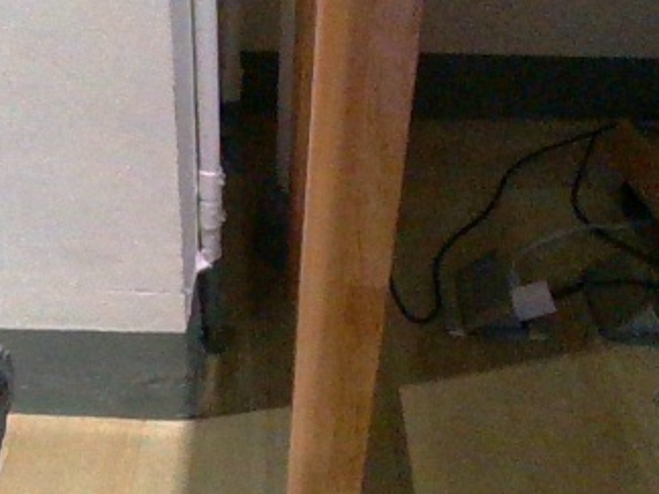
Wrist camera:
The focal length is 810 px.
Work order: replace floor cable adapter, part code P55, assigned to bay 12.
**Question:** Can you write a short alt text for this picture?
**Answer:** A wooden post stands in front of a shadowy floor with black cables, beside a white wall with a dark baseboard.

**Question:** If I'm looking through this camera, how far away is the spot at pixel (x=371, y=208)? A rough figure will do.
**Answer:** Approx. 34 centimetres.

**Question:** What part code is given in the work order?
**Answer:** P55

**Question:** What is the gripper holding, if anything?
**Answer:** Nothing that can be seen

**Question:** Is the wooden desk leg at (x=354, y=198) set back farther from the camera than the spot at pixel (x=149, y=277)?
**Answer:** No.

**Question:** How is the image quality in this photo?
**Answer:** Grainy and slightly blurry

